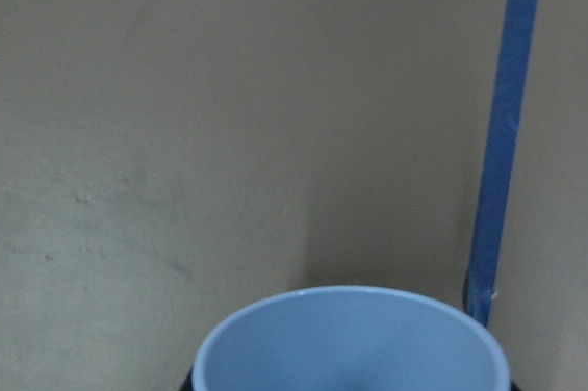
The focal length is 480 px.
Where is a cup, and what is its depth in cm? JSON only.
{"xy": [352, 386], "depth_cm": 15.8}
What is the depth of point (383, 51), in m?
0.160
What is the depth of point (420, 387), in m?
0.151
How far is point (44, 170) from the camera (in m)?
0.172
